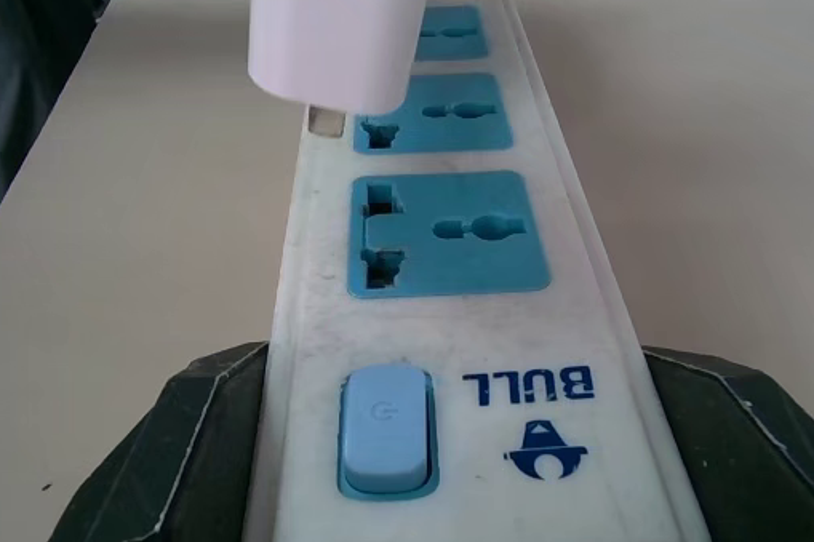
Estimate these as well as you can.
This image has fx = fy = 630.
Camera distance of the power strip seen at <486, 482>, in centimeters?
7.5 centimeters
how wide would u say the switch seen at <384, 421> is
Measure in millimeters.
11 millimeters
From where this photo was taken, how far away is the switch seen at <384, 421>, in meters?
0.078 meters
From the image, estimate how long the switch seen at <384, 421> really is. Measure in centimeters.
1.7 centimeters
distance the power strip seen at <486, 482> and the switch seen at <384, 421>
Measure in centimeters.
1.4 centimeters
